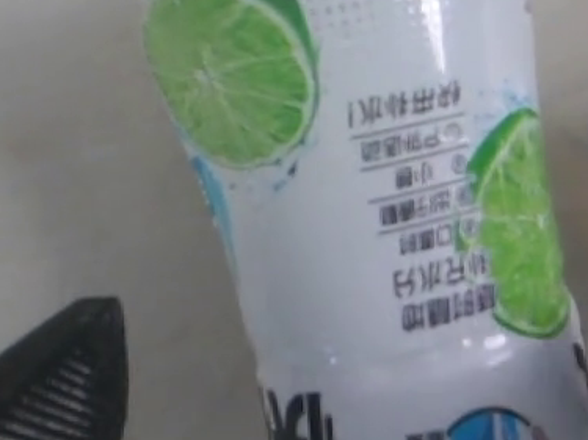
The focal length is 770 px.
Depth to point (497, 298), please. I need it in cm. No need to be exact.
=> I'd say 11 centimeters.
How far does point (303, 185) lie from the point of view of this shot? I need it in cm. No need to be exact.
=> 11 centimeters or so.
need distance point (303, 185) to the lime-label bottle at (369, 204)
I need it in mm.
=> ~10 millimeters
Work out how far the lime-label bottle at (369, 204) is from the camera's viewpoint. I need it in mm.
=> It's 111 millimeters away.
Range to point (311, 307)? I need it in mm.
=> It's 118 millimeters away.
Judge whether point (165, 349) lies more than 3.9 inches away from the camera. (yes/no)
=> yes
